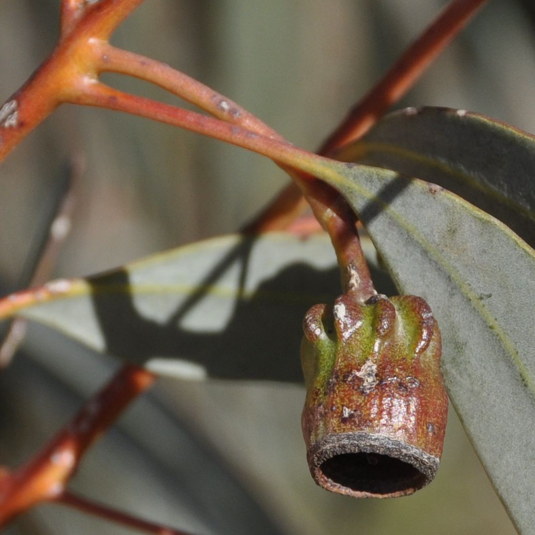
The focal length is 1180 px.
Question: Length of the eucalyptus gum nut seen at (373, 395) (longest side)?
Answer: 1.5 centimeters

Question: Give me the depth of the eucalyptus gum nut seen at (373, 395).
Answer: 8.4 centimeters

Question: Estimate the eucalyptus gum nut seen at (373, 395)'s real width, not how big it looks in the image.
Answer: 1.0 centimeters

